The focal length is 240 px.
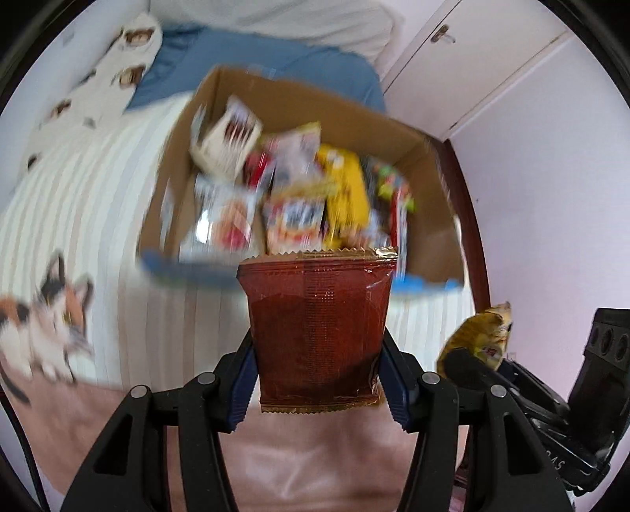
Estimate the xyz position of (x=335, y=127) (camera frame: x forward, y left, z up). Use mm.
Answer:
(316, -24, 206)

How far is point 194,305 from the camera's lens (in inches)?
9.95

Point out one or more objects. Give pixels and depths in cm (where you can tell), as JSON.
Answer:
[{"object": "striped bedspread", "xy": [79, 197]}, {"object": "dark red snack packet", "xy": [317, 327], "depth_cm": 9.6}, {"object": "blue blanket", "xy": [244, 51]}, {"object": "open cardboard box", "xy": [429, 166], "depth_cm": 32.3}, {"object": "yellow bag", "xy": [482, 335]}]

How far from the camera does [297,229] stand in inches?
10.95

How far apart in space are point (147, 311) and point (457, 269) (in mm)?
384

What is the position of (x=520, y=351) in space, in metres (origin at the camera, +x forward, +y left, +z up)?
(1.226, -1.451, -0.603)

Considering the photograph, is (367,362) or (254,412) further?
(254,412)

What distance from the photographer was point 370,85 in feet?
3.286

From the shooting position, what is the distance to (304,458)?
0.264 meters

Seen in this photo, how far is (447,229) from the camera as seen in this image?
11.73 inches

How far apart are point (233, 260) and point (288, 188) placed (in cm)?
11.0

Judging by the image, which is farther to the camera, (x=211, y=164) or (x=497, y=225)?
(x=497, y=225)

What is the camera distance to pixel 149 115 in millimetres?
273

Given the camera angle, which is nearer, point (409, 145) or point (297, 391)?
point (297, 391)

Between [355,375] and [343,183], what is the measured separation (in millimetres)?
266

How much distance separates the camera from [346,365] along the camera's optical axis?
0.328ft

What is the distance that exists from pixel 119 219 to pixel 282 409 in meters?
0.285

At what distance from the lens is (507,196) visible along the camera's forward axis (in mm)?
1392
